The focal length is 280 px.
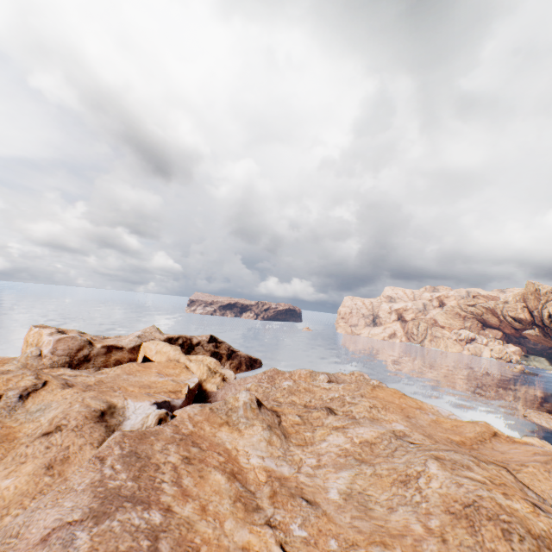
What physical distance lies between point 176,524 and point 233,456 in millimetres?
7512

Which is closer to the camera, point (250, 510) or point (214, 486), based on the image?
point (250, 510)

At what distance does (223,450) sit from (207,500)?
5.53 m

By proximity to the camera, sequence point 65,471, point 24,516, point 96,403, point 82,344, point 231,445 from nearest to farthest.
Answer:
point 24,516 → point 65,471 → point 231,445 → point 96,403 → point 82,344

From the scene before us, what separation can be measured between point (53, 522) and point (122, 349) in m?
45.7

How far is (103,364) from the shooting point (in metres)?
49.5

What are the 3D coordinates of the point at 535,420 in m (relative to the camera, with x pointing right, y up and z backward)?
(59.48, -33.16, -63.34)

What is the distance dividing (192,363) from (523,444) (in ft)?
147

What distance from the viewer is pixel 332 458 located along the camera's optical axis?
20.7 metres

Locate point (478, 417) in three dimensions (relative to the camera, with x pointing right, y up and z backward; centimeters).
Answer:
(4525, -3174, -6175)

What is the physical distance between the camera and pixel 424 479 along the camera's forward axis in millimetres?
16688

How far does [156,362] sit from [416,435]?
37952mm

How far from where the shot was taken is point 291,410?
30.2m

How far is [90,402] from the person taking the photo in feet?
74.1

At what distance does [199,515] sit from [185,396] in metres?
19.1

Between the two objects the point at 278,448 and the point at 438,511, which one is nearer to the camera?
the point at 438,511

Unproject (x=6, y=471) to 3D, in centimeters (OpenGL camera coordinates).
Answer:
(-1688, -1223, -1728)

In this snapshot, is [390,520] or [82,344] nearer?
[390,520]

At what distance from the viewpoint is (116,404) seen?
23375 millimetres

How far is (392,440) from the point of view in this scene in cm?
2269

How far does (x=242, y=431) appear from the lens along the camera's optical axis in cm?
2277

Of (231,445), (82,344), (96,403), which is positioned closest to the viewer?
(231,445)

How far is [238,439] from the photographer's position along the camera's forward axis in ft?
71.5
